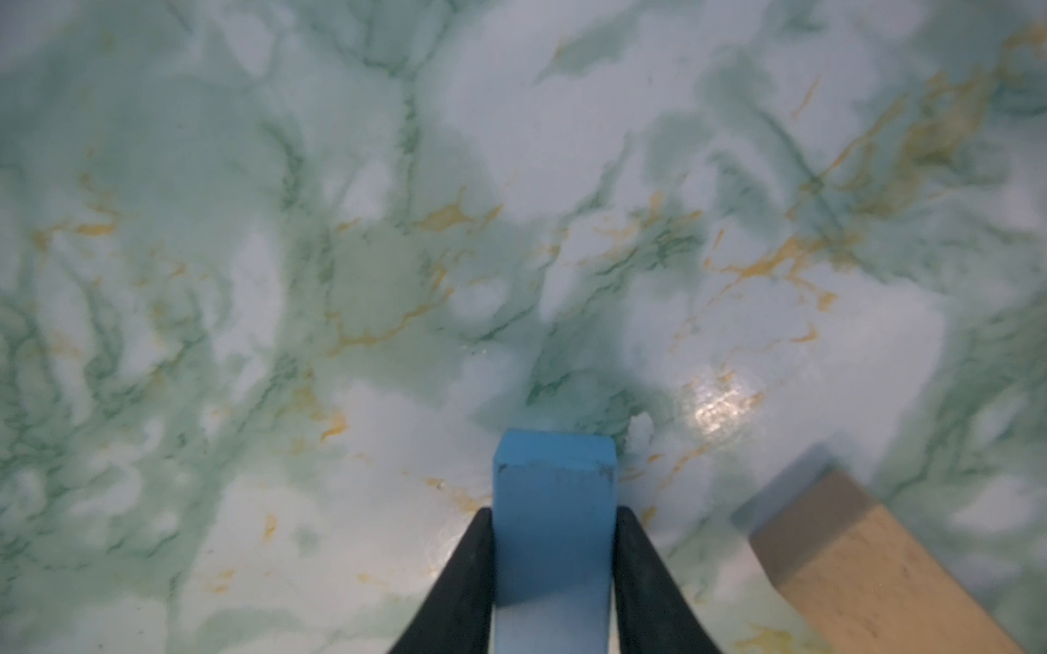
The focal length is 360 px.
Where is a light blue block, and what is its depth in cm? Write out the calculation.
Location: (554, 507)
Edges: (495, 542), (613, 542)
Size in the image = 613 - 495 = 118 px
True size ≈ 2.5 cm
Distance from the camera = focal length × true size / size in the image = 360 × 2.5 / 118 = 7.6 cm
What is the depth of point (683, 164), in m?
0.082
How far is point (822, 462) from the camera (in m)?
0.091
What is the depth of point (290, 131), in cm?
8.7
